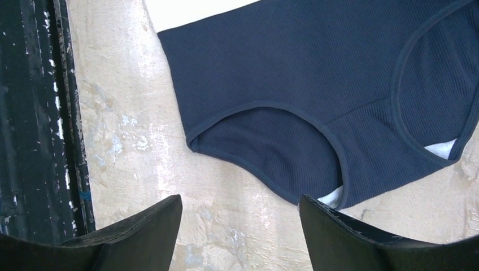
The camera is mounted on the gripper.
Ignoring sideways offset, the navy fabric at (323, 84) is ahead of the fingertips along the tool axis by 11.0 centimeters.
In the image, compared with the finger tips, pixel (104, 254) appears lower.
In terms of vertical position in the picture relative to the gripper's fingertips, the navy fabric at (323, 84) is further up.
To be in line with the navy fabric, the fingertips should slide 7.5 centimeters right.
